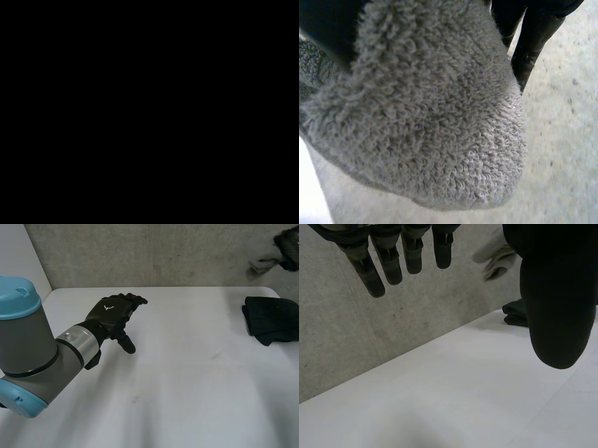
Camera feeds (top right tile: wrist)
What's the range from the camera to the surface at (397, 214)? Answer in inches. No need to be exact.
15in

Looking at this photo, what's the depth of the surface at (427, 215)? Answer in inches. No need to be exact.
15in

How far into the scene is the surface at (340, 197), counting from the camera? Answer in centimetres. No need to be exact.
40cm

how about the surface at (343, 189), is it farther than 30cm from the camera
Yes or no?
yes

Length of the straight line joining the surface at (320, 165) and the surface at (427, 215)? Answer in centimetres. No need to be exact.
28cm

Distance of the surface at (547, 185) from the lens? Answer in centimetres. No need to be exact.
40cm

